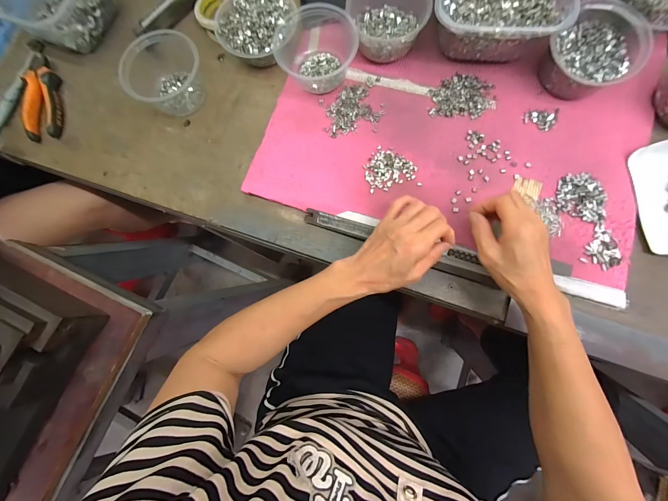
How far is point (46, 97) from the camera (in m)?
0.455
